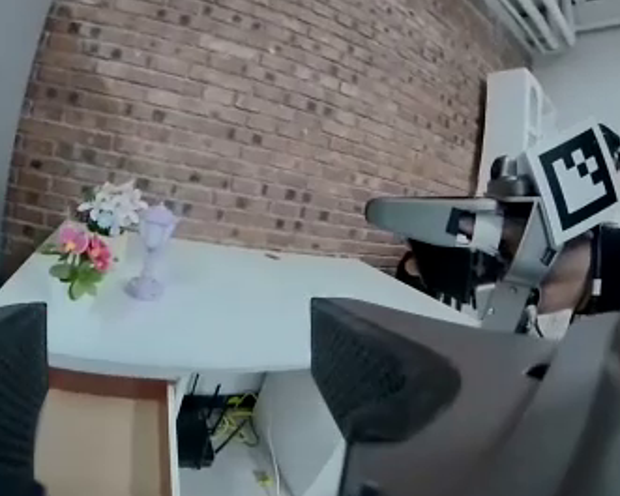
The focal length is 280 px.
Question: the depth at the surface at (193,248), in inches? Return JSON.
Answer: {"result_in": 35.1}

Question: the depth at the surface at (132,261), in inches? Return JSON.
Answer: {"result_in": 25.0}

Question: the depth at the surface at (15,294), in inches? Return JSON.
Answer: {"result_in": 12.4}

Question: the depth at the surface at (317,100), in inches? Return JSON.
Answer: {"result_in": 41.4}

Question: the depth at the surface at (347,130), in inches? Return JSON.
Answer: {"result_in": 46.3}

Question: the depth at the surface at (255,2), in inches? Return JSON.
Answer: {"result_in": 30.9}

